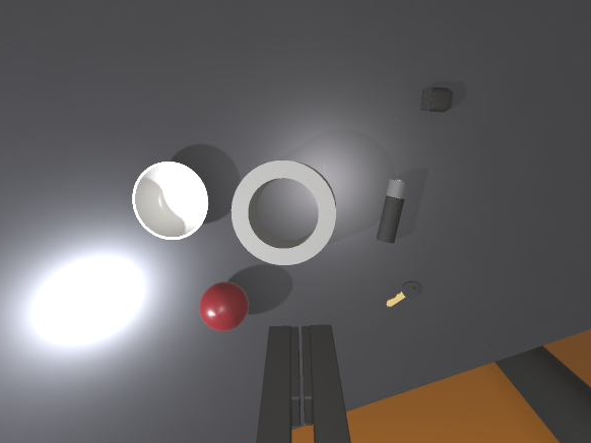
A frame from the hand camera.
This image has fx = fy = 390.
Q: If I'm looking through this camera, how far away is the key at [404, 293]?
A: around 0.456 m
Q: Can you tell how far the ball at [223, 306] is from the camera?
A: around 0.429 m
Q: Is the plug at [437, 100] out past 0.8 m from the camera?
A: no
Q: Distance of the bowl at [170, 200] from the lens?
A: around 0.472 m
